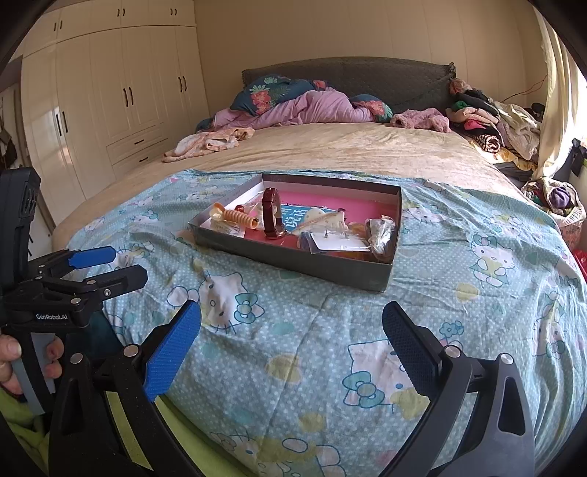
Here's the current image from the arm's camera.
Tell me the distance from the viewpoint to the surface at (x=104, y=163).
Measured from the camera, the surface at (x=104, y=163) is 148.2 centimeters away.
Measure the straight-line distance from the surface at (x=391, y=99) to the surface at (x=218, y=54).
Between the surface at (x=391, y=99) and the surface at (x=218, y=54), the distance is 215.7 centimeters.
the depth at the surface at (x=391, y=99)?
The range from the camera to the surface at (x=391, y=99) is 155.0 centimeters.
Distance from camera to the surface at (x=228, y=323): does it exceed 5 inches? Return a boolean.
True
